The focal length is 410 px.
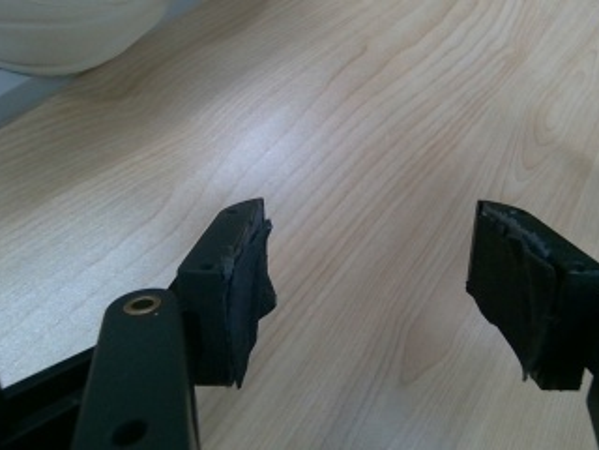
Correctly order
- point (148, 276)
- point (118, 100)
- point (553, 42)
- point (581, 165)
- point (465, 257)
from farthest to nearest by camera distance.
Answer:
1. point (553, 42)
2. point (581, 165)
3. point (465, 257)
4. point (118, 100)
5. point (148, 276)

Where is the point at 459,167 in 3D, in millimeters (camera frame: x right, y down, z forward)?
(97, -35, 240)

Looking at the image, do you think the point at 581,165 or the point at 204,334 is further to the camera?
the point at 581,165

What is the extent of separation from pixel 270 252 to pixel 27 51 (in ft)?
0.376

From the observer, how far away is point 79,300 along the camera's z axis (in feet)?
0.491

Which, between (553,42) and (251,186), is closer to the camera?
(251,186)

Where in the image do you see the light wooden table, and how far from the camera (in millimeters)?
(354, 113), 227 millimeters

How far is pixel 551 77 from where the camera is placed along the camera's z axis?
12.41 inches

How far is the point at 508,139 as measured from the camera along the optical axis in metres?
0.266

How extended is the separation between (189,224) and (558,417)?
0.675 ft

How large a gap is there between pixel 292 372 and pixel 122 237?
0.085 m

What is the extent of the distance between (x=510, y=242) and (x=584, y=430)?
186 millimetres

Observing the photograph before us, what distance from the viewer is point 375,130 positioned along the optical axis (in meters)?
0.227

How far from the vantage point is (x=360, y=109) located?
0.753 feet

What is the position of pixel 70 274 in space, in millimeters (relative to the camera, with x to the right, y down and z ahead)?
(-82, 18, 152)

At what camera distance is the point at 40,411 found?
0.065m

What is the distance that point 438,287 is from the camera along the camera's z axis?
0.202m

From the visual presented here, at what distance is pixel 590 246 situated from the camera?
25.5cm
